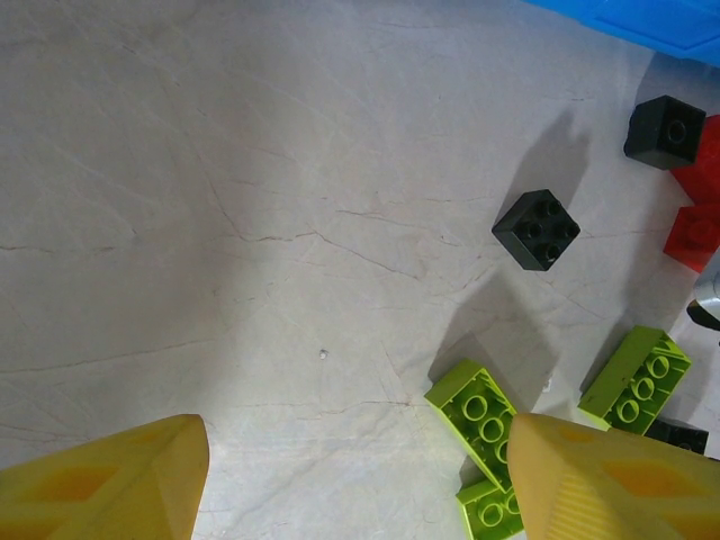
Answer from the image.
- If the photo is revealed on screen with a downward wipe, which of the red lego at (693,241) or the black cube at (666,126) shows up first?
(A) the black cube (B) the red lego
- (A) the black cube
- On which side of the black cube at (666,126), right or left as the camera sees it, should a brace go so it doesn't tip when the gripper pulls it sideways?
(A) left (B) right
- (A) left
